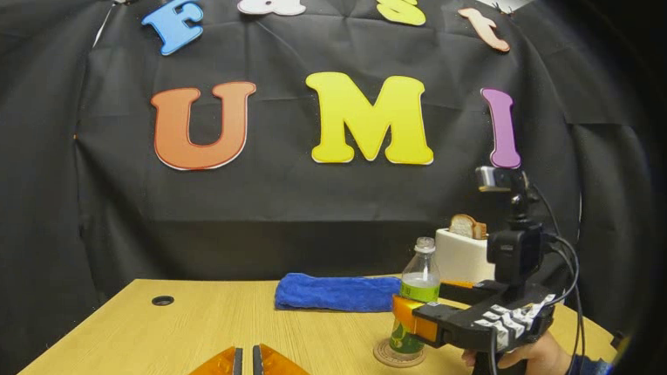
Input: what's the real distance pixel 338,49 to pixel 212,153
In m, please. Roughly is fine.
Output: 0.52 m
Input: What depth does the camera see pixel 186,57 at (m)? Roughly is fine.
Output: 0.72 m
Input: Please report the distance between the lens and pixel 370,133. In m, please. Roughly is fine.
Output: 0.74 m
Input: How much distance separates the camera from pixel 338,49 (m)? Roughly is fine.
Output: 0.76 m
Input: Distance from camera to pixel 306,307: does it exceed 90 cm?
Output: no
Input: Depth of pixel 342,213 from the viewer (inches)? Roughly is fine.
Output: 28 in
